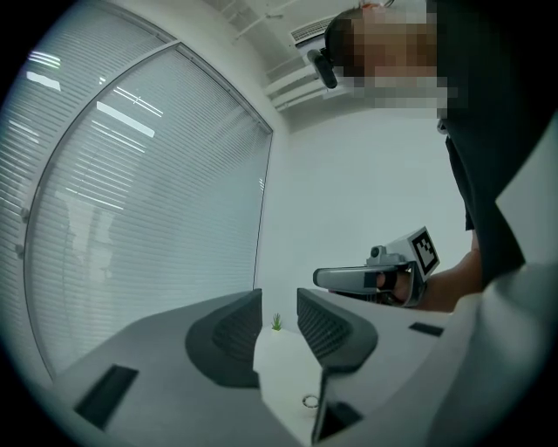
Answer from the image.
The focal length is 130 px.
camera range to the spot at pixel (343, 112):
1.03 m.
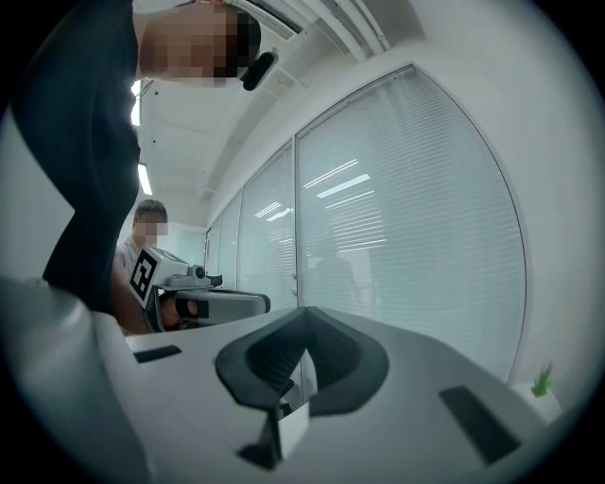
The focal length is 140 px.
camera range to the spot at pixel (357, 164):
0.68 m.
